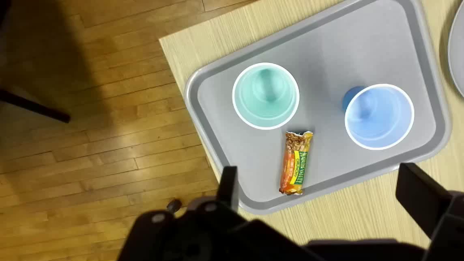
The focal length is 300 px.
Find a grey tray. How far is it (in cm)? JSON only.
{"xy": [359, 45], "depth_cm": 49.1}
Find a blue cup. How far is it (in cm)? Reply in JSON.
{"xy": [377, 104], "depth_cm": 51.4}
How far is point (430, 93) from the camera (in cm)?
50.4
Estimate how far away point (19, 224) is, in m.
1.574
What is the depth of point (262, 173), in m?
0.576
